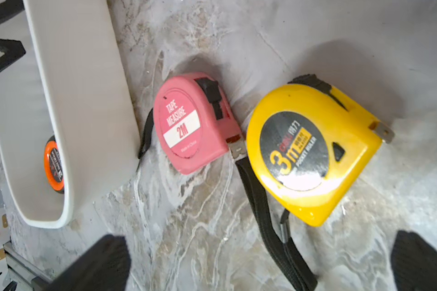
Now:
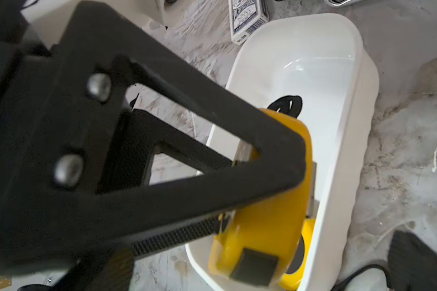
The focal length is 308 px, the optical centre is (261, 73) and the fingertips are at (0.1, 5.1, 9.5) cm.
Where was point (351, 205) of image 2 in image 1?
[118, 73]
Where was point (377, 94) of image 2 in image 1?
out of view
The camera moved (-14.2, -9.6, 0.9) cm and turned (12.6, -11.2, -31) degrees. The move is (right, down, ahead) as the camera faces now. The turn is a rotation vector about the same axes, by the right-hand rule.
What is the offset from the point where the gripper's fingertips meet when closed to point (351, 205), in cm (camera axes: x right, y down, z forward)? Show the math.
In image 1: (118, 73)
Lens distortion: small
Without the rotation = (118, 73) rotated by (-12.6, 11.2, 31) degrees = (185, 82)
Disparity in x = 185 - 351 = -166 px
Pixels from centre = 185 - 261 = -76 px
Depth = (focal length × move right - pixels from centre × move ahead) / disparity = (308 × (-14.2) - (-76) × 0.9) / (-166) = (-4373.6 - (-68.4)) / (-166) = -4305.2 / (-166) = 25.9 cm
Right of the camera ≈ 7.6 cm
Down from the camera ≈ 10.3 cm
From the fingertips = (right, down, depth) - fingertips = (7.6, 10.3, 25.9) - (0.1, 5.1, 9.5) = (7.5, 5.2, 16.4) cm
Between the fingers? no
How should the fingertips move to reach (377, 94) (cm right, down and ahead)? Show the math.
In image 1: out of view, so can't triangulate
Depth ≈ 28.9 cm
Right of the camera ≈ 10.9 cm
Down from the camera ≈ 1.8 cm
From the fingertips = (right, down, depth) - fingertips = (10.9, 1.8, 28.9) - (0.1, 5.1, 9.5) = (10.8, -3.3, 19.4) cm
Between the fingers? no
